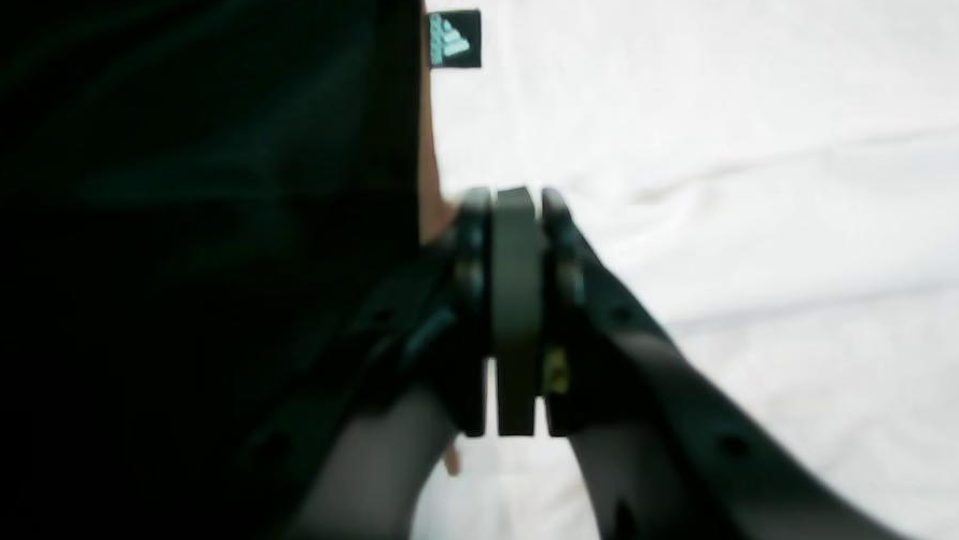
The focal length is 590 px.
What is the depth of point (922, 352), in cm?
19.6
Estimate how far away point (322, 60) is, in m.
0.199
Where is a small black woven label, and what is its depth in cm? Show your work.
Location: (457, 41)
Edge pixels: (455, 11), (455, 67)
Size in the image = 67 - 11 = 56 px
Physical size ≈ 1.9 cm
Depth = focal length * physical size / size in the image = 590 * 1.9 / 56 = 20.0 cm
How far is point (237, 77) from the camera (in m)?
0.196
